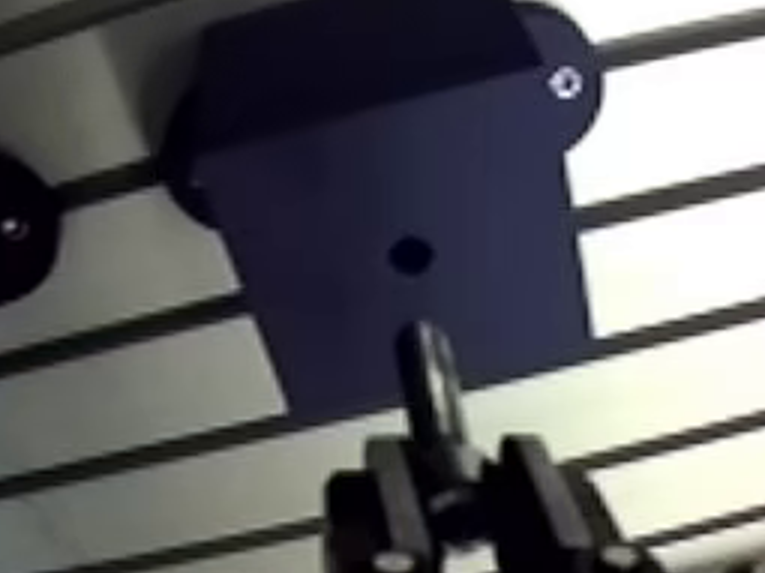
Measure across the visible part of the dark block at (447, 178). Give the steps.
Real size ~ 7.7 cm
Edge pixels: (220, 237), (575, 145)
Size in the image = sqrt((575 - 220)**2 + (237 - 145)**2) = 367 px
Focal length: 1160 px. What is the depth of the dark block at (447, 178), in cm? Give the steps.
Distance from the camera = focal length * real size / size in the image = 1160 * 7.7 / 367 = 24.3 cm
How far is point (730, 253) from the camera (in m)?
0.329
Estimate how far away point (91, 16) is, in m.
0.289
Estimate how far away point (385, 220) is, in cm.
24.0
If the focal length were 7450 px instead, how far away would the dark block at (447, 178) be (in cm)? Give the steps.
Distance from the camera = focal length * real size / size in the image = 7450 * 7.7 / 367 = 156.3 cm
